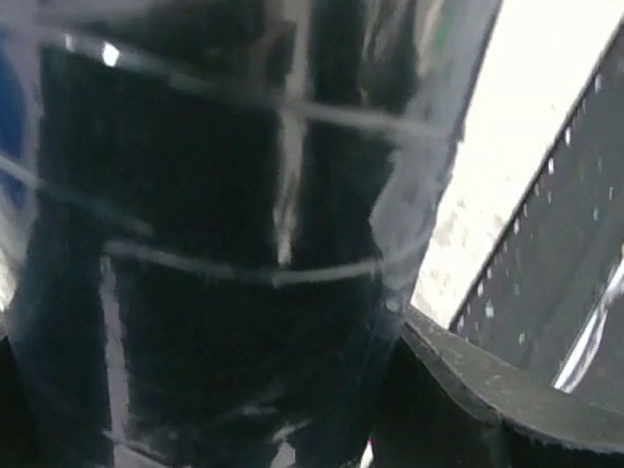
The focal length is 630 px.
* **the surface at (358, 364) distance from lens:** 9.6 centimeters.
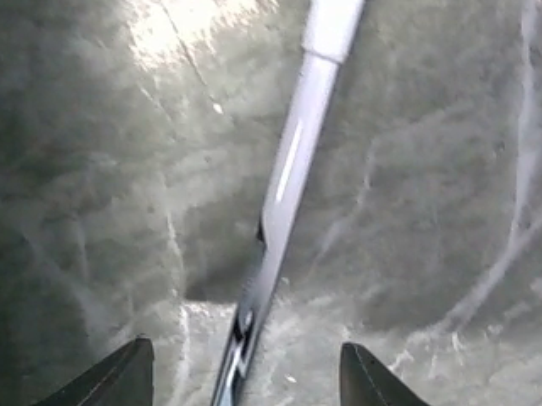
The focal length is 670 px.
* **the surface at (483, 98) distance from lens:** 13.6 centimeters.
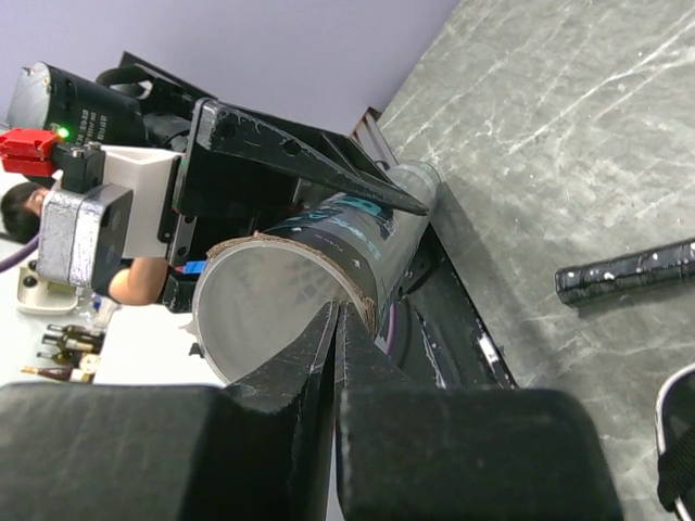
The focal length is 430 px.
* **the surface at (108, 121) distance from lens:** 24.5 centimeters.
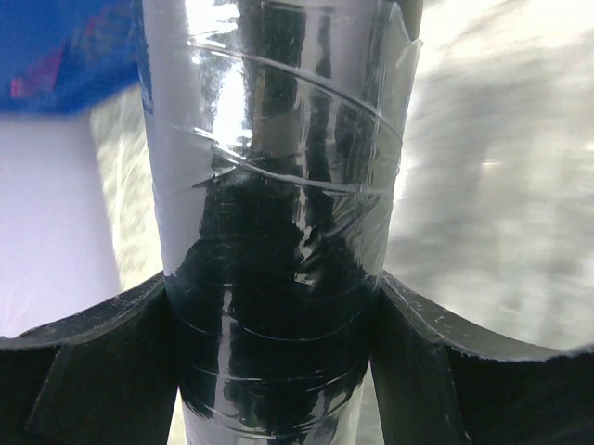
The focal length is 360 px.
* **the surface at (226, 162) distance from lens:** 7.5 centimeters.
